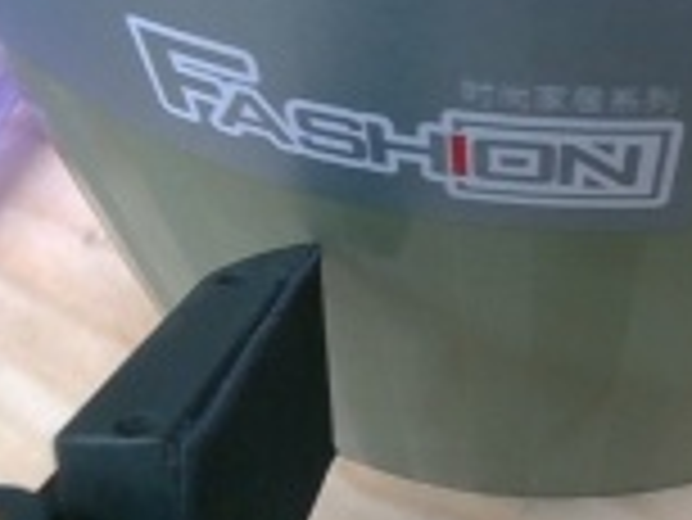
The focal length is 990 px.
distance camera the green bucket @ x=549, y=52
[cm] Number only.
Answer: 8.0
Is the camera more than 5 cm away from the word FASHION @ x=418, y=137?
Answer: Yes
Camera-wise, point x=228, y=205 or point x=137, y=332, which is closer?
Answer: point x=228, y=205
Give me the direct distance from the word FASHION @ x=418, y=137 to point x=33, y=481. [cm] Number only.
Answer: 9.2
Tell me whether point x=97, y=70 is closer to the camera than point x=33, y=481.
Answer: Yes
